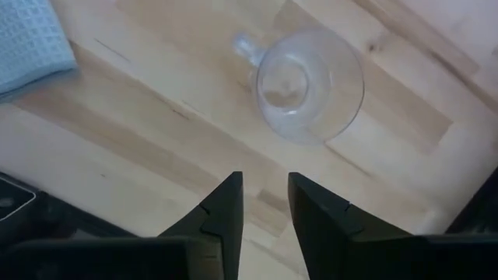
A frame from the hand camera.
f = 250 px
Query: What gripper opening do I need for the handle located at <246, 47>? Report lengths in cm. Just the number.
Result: 1.7
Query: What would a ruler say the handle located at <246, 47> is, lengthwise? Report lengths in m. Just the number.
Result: 0.032
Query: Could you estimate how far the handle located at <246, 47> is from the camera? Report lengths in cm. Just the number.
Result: 23.0
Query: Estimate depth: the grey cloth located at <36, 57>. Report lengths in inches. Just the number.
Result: 7.6
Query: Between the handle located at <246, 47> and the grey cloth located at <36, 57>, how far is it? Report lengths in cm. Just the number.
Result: 16.7
